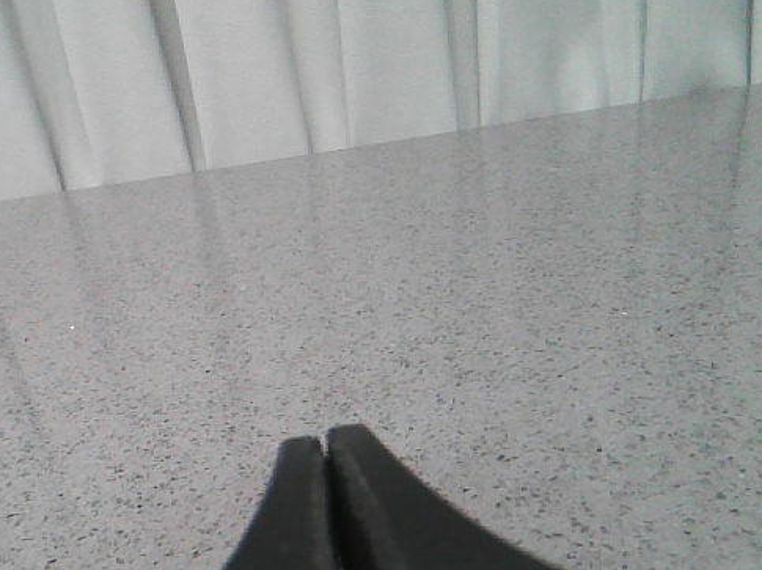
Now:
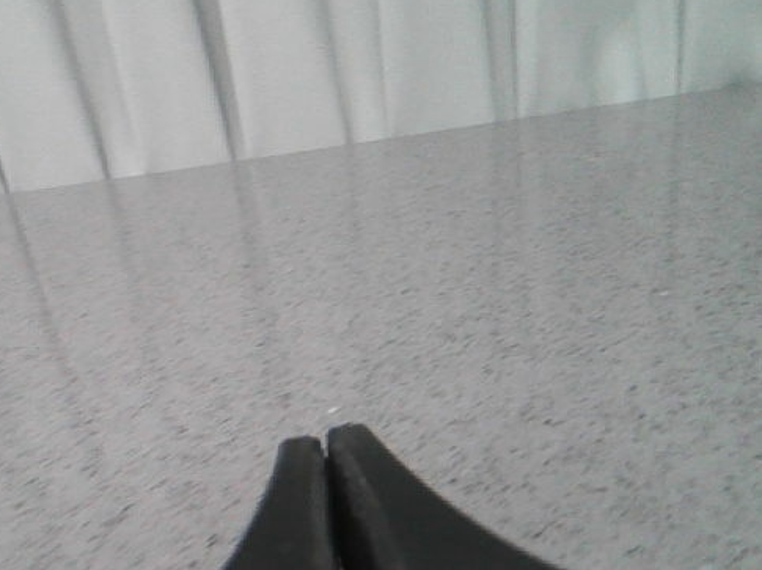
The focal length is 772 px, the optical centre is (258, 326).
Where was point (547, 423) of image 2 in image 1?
[501, 458]
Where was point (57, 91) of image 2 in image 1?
[8, 101]
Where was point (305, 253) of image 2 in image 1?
[261, 270]
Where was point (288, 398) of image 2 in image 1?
[233, 431]
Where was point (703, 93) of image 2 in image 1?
[665, 100]
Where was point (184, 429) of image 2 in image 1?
[123, 467]
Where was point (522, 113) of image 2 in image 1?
[484, 122]
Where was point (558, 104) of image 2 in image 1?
[521, 112]
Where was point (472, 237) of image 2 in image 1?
[431, 253]
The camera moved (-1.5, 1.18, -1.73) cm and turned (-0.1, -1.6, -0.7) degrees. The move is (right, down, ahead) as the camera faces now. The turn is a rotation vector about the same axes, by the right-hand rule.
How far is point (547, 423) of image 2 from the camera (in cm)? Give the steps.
Match in image 1: (501, 458)
Lens distortion: small
Corrected for the turn = (501, 458) rotated by (0.1, 1.6, 0.7) degrees = (523, 461)
Shift in y = 461 − 423 = 38 px
Pixels from centre = 461 − 326 = 135 px
Depth = (focal length × move down − pixels from centre × move ahead) ÷ shift = (772 × 1.18 − 135 × (-1.73)) ÷ 38 = (910.96 − (-233.55)) ÷ 38 = 1144.51 ÷ 38 = 30.1 cm
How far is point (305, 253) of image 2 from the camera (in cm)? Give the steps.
Match in image 1: (261, 270)
Lens distortion: small
Corrected for the turn = (261, 270) rotated by (0.1, 1.6, 0.7) degrees = (283, 269)
Shift in x = 283 − 305 = -22 px
Pixels from centre = 283 − 258 = 25 px
Depth = (focal length × move right − pixels from centre × move ahead) ÷ shift = (772 × (-1.5) − 25 × (-1.73)) ÷ (-22) = (-1158 − (-43.25)) ÷ (-22) = -1114.75 ÷ (-22) = 50.7 cm
